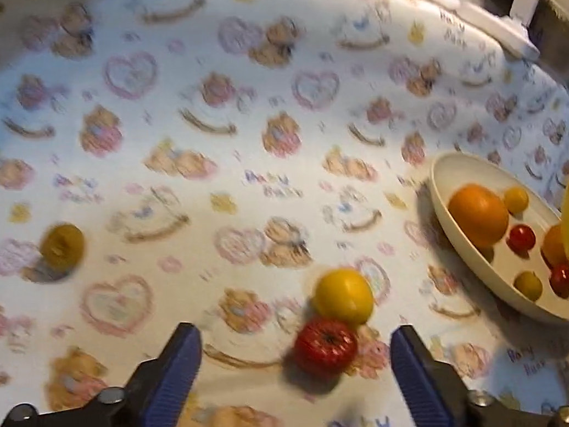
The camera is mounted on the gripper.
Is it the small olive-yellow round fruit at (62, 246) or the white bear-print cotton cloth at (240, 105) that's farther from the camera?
The white bear-print cotton cloth is the more distant one.
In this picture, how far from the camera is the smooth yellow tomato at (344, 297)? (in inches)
Its depth is about 5.8 in.
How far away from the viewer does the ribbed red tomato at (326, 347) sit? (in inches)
Around 5.2 in.
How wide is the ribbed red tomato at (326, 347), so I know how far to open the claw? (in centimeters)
About 2.5 cm.
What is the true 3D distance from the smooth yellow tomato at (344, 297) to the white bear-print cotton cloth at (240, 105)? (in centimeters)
Just about 15.3 cm.
